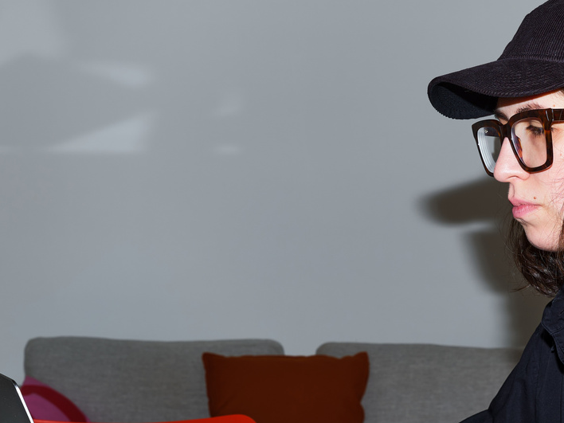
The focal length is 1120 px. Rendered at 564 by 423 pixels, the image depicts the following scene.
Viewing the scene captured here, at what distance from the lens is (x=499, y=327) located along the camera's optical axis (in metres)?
3.72

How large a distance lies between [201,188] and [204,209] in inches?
2.8

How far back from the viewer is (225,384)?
326cm

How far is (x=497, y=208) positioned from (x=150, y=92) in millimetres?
1217

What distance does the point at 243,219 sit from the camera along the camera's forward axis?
3787mm

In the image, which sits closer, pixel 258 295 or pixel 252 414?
pixel 252 414

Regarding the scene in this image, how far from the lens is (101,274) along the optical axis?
3797 millimetres

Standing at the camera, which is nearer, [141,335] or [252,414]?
[252,414]

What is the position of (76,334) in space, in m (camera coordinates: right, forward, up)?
(-0.67, 3.76, -0.41)

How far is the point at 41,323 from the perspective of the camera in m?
3.80

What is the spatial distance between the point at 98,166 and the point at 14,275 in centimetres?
46

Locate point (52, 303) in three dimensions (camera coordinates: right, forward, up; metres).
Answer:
(-0.76, 3.80, -0.31)

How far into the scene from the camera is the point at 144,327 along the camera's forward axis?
3.77 metres

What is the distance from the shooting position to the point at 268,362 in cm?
329

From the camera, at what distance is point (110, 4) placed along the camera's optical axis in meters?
3.84

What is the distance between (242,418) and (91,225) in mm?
2043

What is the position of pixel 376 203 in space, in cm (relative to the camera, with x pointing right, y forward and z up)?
(32, 377, 3)

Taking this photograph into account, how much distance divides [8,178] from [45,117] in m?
0.23

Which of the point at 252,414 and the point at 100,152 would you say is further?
the point at 100,152

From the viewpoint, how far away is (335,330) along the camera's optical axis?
3756 millimetres

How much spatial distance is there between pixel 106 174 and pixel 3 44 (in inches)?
21.1
